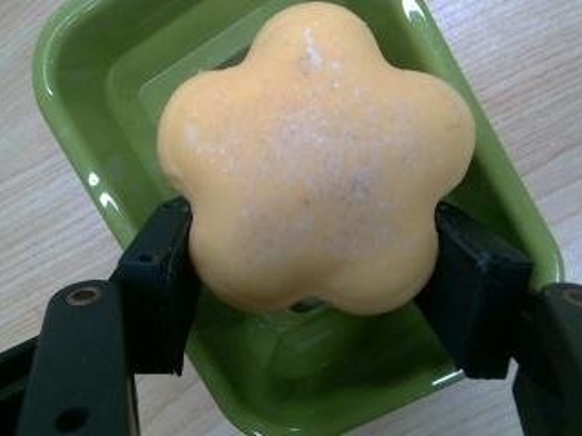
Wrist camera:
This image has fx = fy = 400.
The orange flower-shaped soap located at column 319, row 140 width in meters? Number only. 0.06
Ranking the green dish located at column 308, row 373 and the orange flower-shaped soap located at column 319, row 140 by distance from the camera, which comes out farther? green dish
How far is the green dish located at column 308, row 373 to the orange flower-shaped soap located at column 319, row 140 in meters? Number only. 0.08
